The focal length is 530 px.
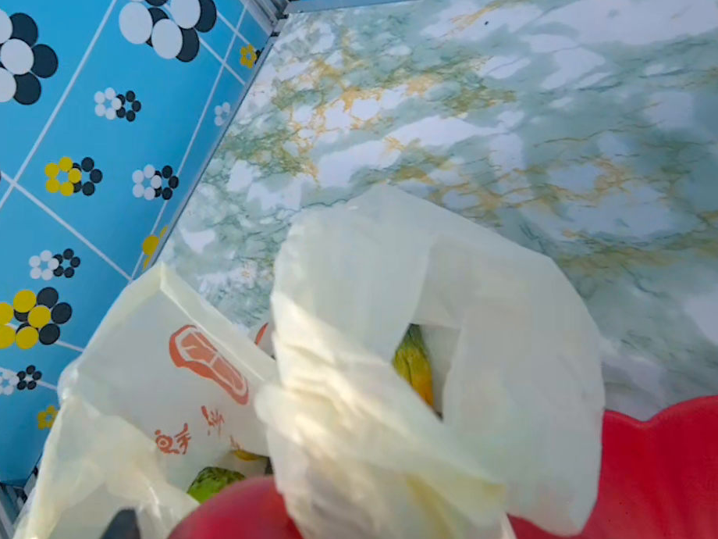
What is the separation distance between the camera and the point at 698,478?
307 mm

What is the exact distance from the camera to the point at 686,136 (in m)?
0.398

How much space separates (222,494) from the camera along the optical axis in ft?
0.285

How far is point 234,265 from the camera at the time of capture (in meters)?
0.554

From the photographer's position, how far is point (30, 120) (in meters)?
0.539

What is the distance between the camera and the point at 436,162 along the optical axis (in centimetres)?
48.3

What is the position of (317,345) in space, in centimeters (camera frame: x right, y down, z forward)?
(-0.7, 1.1, 8.5)

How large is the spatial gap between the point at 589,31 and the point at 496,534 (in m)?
0.466

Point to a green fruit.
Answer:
(216, 481)

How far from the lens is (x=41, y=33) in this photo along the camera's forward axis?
0.525 meters

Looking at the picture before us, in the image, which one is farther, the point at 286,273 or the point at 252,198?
the point at 252,198

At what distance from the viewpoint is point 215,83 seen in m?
0.727

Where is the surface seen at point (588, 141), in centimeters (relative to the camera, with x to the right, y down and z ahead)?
(16.2, -9.1, 42.8)

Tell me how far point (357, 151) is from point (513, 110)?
0.474 feet

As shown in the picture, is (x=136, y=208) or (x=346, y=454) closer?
(x=346, y=454)

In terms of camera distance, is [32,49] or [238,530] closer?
[238,530]

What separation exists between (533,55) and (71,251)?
55.4cm

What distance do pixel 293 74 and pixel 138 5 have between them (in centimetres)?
21.7
